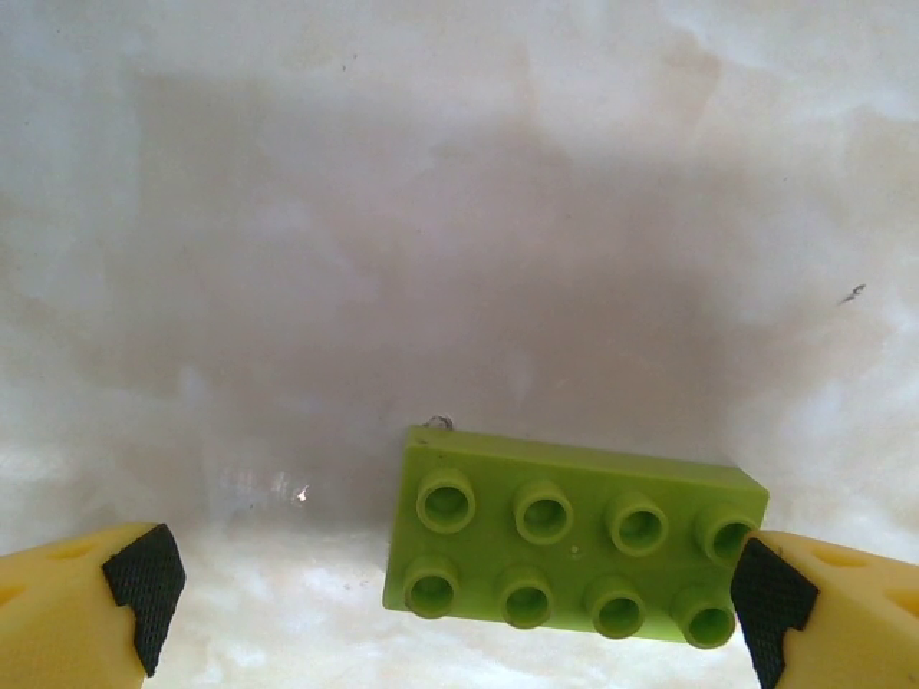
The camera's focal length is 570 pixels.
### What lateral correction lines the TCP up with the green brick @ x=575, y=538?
right by 2.1 cm

